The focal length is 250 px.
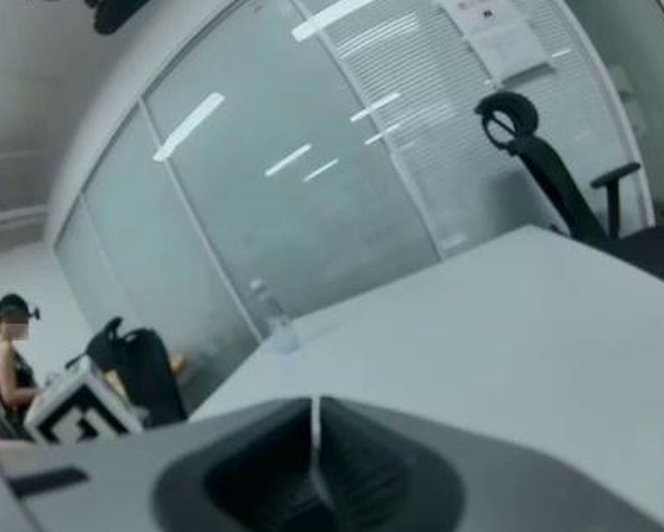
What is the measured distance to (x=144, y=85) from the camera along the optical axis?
3.960ft

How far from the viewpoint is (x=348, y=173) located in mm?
1088

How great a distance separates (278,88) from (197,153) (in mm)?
573

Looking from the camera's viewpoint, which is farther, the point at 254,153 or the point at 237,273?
the point at 237,273

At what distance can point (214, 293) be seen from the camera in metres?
1.454

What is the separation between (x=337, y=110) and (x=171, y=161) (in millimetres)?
1020

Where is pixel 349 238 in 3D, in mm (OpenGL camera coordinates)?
(82, 128, -1158)

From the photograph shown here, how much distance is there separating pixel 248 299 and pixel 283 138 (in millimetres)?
877

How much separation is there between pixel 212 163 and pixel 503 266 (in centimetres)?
137.2

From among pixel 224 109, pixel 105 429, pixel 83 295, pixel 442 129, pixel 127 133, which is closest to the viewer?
pixel 105 429

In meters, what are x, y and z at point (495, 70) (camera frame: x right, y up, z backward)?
(0.681, 0.808, -0.818)

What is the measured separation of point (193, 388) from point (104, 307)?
124.2cm

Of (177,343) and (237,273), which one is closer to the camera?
(237,273)

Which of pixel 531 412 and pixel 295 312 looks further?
pixel 295 312

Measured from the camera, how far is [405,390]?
35.7 cm

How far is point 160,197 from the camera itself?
4.565 ft

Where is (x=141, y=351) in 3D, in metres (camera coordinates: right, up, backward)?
(-0.640, -0.285, -0.700)

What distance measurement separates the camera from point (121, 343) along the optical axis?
685 mm

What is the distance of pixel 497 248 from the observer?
0.678 m

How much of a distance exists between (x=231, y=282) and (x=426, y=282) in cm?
108.8

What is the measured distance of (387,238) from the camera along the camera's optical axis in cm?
111.5

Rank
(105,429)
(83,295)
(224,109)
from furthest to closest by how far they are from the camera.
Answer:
(83,295) → (224,109) → (105,429)

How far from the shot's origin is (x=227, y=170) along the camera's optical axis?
1.231 m
